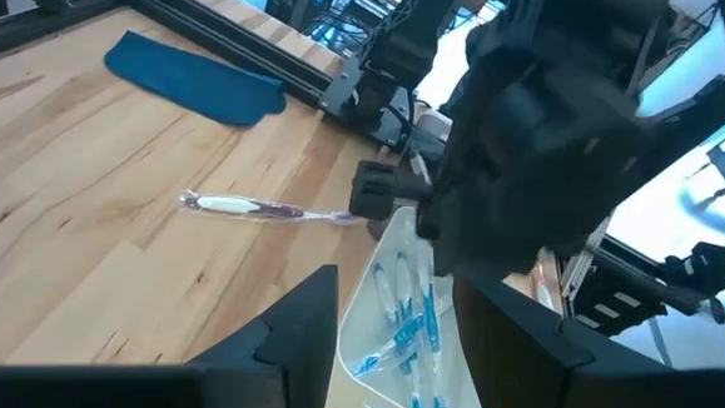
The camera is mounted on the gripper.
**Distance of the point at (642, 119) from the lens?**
17.3 centimetres

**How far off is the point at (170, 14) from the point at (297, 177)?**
30.9 centimetres

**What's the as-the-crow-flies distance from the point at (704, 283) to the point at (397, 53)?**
60.2 centimetres

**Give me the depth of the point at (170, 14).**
56.4 centimetres

